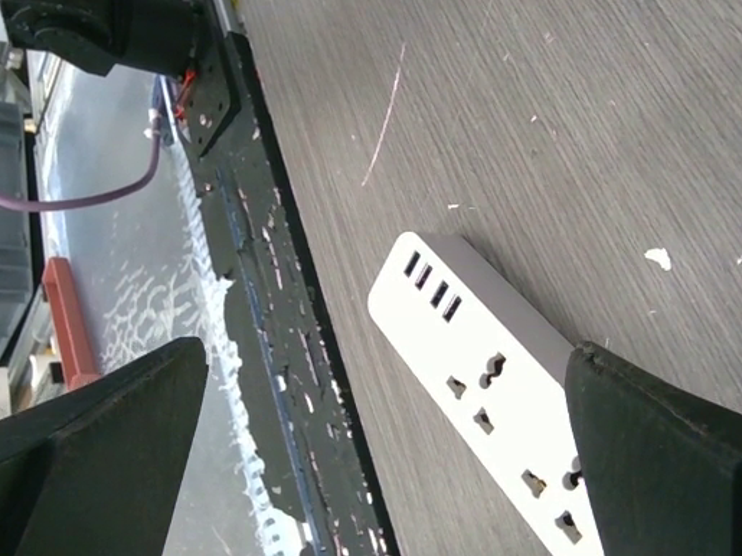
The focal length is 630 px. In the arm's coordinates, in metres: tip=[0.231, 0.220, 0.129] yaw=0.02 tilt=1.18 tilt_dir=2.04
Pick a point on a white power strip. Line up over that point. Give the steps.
White power strip: pixel (483, 350)
Going straight down, the gripper lands at: (621, 351)
Gap right in the image ≈ -0.043 m
Gap up in the image ≈ 0.000 m
Image right, in the arm's axes = (cos(yaw), sin(yaw)) = (cos(0.02), sin(0.02)) = (1.000, 0.020)
Image up, in the arm's axes = (-sin(yaw), cos(yaw)) = (-0.020, 1.000)
Move = gap right × image right + gap up × image up = -0.043 × (1.000, 0.020) + 0.000 × (-0.020, 1.000) = (-0.043, -0.001) m
Goal = tip + move = (0.231, 0.220) + (-0.043, -0.001) = (0.188, 0.219) m
Distance to move = √((-0.043)² + (-0.001)²) = 0.043 m
Lined up before the move (within 0.02 m)? 0.043 ≥ 0.02, so no
